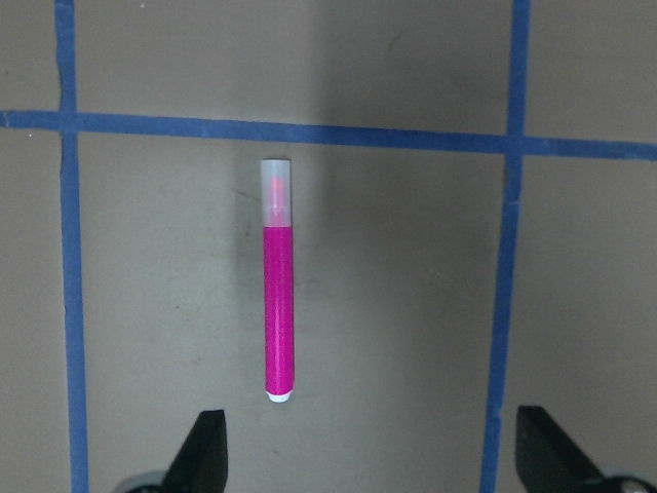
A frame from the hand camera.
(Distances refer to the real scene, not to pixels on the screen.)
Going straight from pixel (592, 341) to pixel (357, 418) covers 0.147 meters.
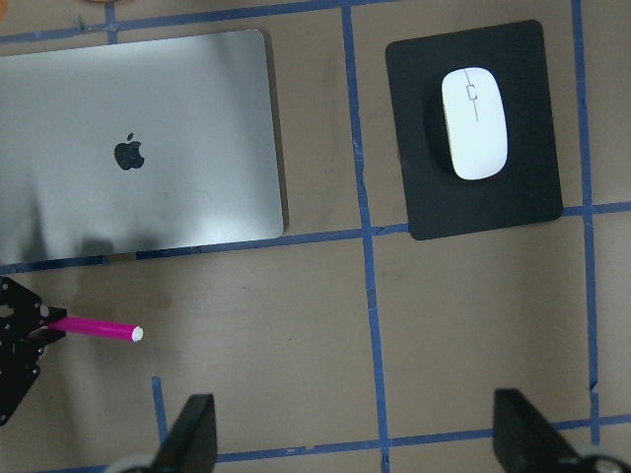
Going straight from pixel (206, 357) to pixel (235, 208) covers 0.168 meters.
